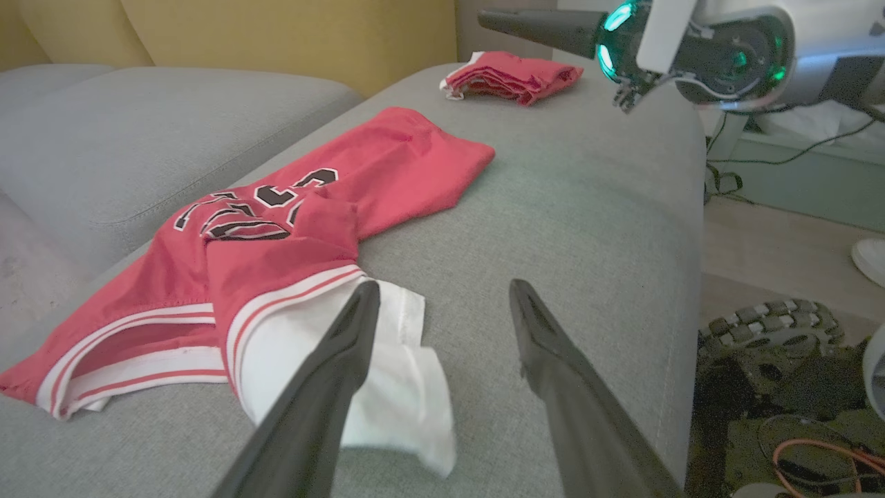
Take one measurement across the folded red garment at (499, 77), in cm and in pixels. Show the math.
Real span ≈ 17.1 cm
Edges: (449, 73), (573, 83)
Span in pixels = √((573 - 449)² + (83 - 73)²) = 124 px
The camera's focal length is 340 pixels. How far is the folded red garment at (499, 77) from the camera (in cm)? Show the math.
Distance = focal length · real span / span in pixels = 340 · 17.1 / 124 = 46.9 cm
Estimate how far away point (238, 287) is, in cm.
19.4
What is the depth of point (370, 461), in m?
0.175
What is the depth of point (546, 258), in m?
0.256
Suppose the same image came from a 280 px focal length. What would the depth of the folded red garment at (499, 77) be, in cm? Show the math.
Distance = focal length · real span / span in pixels = 280 · 17.1 / 124 = 38.6 cm
